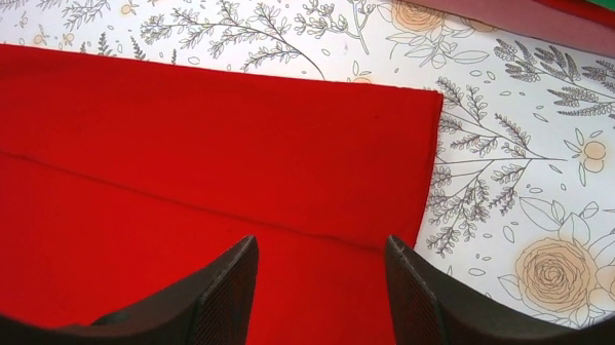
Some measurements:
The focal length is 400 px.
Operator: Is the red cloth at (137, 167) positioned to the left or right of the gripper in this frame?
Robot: left
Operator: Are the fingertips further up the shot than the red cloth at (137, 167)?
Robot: no
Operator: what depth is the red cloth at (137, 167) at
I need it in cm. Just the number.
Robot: 28.8
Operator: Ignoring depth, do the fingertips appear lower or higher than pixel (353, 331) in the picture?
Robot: higher
